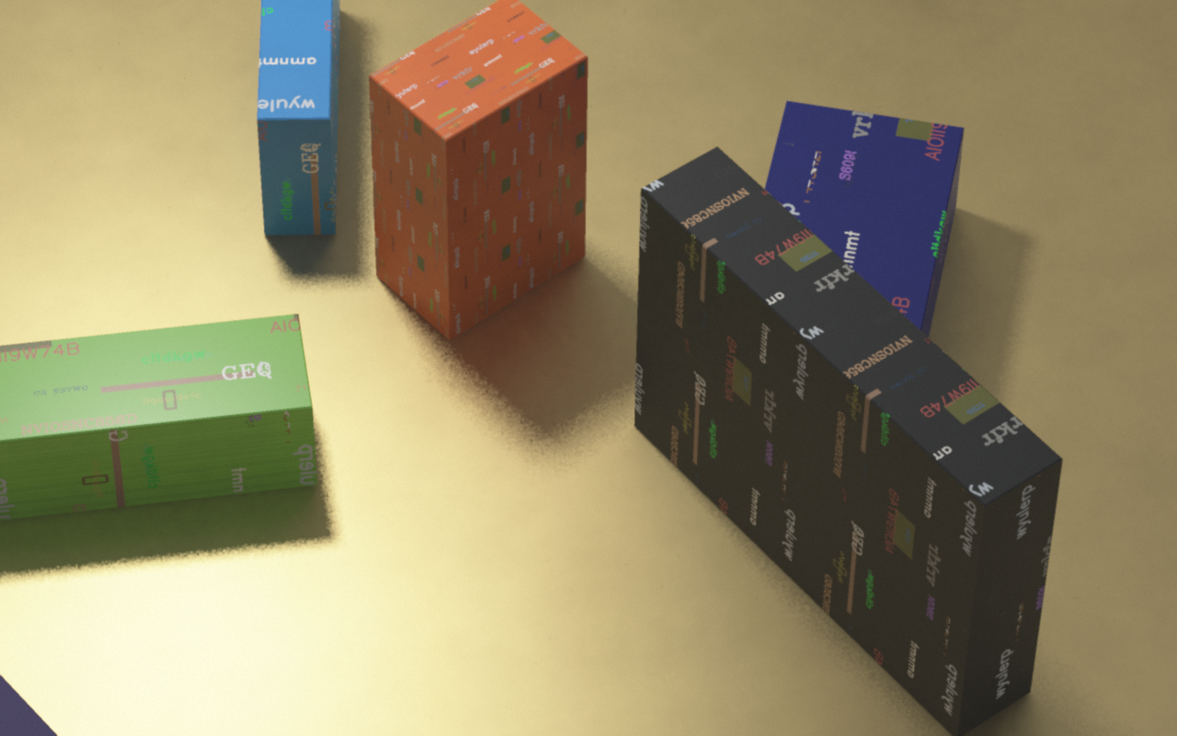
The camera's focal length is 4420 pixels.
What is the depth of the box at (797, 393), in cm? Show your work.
Real size ≈ 28.6 cm
Edge pixels: (639, 239), (1038, 627)
Apparent size = √((1038 - 639)² + (627 - 239)²) = 557 px
Depth = focal length × real size / apparent size = 4420 × 28.6 / 557 = 227.0 cm
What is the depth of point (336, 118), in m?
2.52
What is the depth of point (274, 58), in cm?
245.0
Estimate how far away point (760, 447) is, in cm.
228.3
